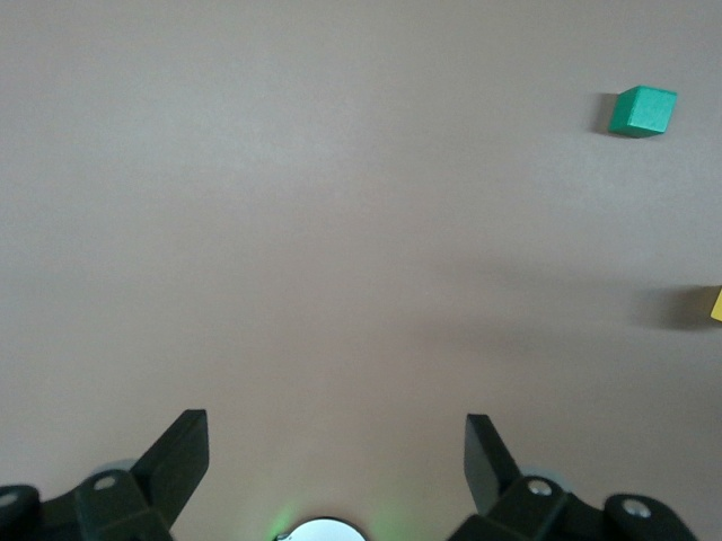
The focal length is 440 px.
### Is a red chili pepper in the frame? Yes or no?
No

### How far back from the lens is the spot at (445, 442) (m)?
Roughly 0.684 m

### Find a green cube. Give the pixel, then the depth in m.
(643, 111), 0.536 m

